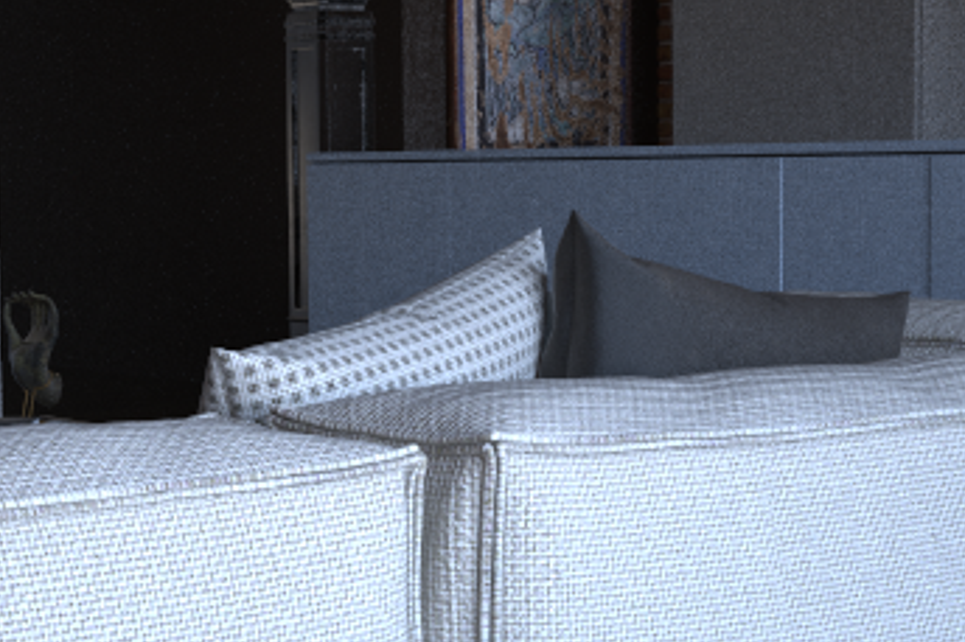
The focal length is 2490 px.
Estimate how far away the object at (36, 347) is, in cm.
402.4
